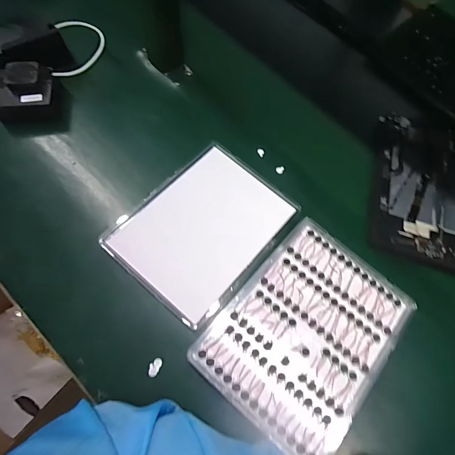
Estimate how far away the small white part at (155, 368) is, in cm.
35.6
